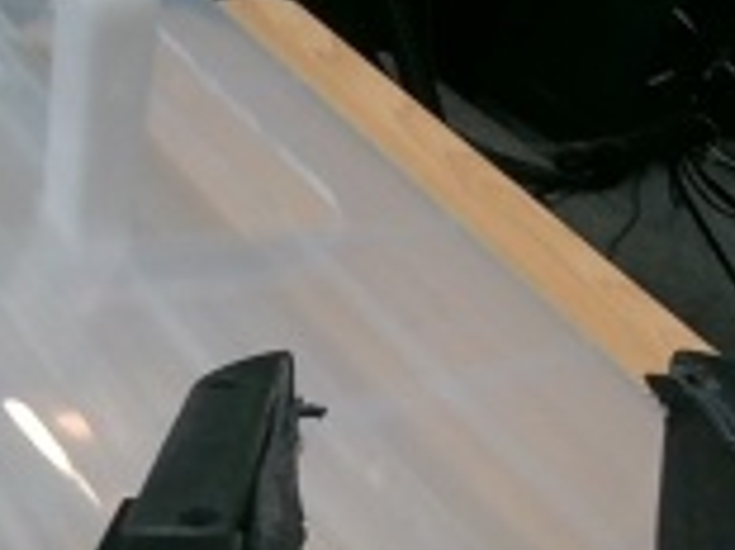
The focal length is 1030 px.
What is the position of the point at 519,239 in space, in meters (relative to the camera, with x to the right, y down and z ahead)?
(0.080, -0.018, 0.544)

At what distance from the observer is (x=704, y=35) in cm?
178.5

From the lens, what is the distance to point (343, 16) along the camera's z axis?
164.9cm

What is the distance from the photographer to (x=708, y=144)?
193.1 cm

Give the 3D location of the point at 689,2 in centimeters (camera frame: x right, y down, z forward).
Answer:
(50.8, -42.6, 164.3)

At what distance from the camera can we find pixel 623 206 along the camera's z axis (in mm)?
1774

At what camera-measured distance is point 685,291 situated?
1.626 m

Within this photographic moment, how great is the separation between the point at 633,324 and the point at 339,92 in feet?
0.757

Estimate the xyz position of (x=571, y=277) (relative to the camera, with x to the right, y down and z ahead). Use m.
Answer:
(0.105, 0.002, 0.527)

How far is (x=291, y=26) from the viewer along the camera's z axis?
676mm

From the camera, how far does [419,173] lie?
0.574 m

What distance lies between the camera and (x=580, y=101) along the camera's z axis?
1.730 meters

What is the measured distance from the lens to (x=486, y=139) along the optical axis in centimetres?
176.9
